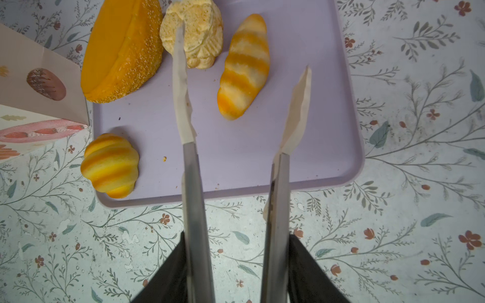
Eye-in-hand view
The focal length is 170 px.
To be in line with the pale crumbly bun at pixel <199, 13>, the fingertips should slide 1.8 inches to the left.
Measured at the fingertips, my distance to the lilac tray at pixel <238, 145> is 5.9 inches.
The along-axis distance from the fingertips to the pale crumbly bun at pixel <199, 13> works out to 7.4 inches.
